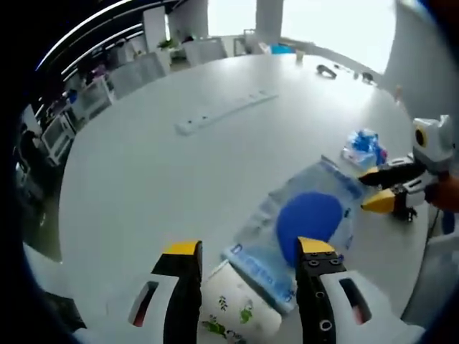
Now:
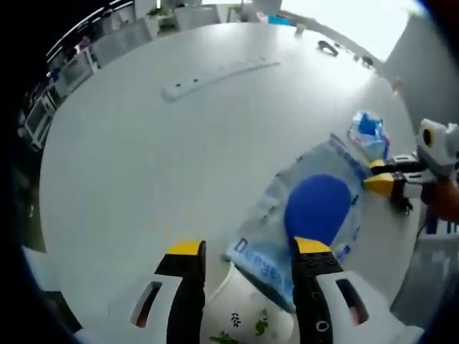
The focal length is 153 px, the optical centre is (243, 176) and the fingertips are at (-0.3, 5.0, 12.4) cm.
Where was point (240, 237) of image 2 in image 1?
[236, 242]
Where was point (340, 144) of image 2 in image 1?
[330, 164]
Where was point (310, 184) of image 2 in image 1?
[301, 200]
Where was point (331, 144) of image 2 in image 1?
[322, 165]
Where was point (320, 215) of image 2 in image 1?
[310, 226]
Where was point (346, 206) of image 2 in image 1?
[337, 218]
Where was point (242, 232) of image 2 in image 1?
[238, 239]
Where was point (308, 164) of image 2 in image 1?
[298, 184]
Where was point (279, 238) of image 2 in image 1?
[271, 245]
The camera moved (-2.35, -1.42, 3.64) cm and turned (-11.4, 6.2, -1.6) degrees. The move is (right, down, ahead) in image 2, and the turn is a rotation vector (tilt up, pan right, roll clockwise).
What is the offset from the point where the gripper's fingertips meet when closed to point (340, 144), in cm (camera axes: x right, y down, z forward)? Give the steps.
Same point in image 1: (330, 164)
Lens distortion: too large to triangulate
Depth by eye ≈ 18.6 cm
Right of the camera ≈ 14.0 cm
Down from the camera ≈ -4.7 cm
From the fingertips = (right, down, depth) - fingertips = (14.0, -4.7, 18.6) - (-0.3, 5.0, 12.4) = (14.3, -9.7, 6.2) cm
Between the fingers? no
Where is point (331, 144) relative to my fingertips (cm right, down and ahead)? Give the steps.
Same point in image 1: (322, 165)
Lens distortion: too large to triangulate
Depth by eye ≈ 18.6 cm
Right of the camera ≈ 12.4 cm
Down from the camera ≈ -4.5 cm
From the fingertips = (right, down, depth) - fingertips = (12.4, -4.5, 18.6) - (-0.3, 5.0, 12.4) = (12.7, -9.5, 6.2) cm
Between the fingers? no
